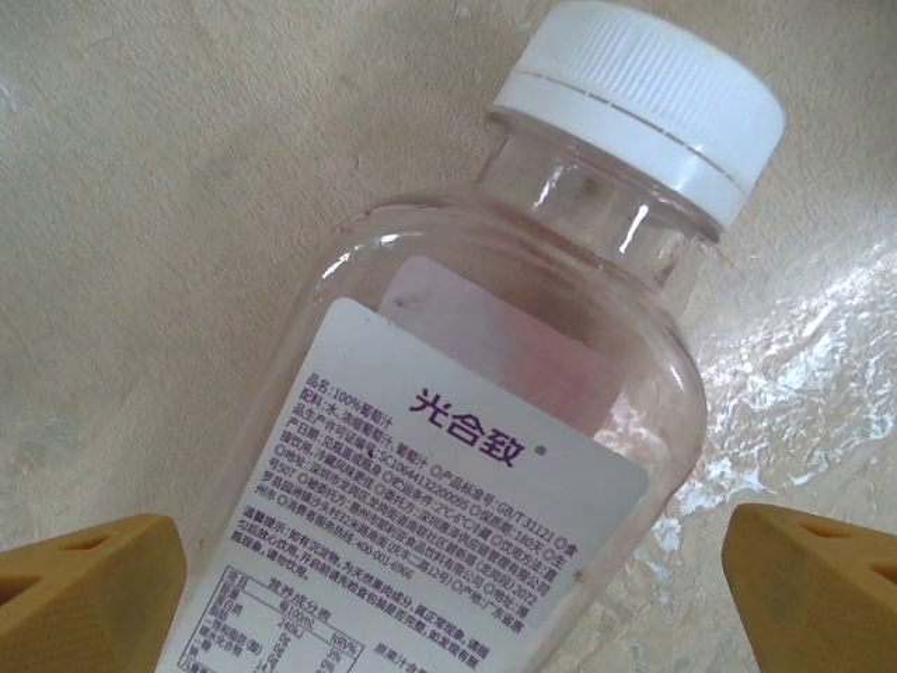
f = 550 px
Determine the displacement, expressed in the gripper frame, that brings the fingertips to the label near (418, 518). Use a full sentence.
In the end effector's own frame, reaching the label near (418, 518) takes a move of 5mm to the left, 8mm up and 4mm back.
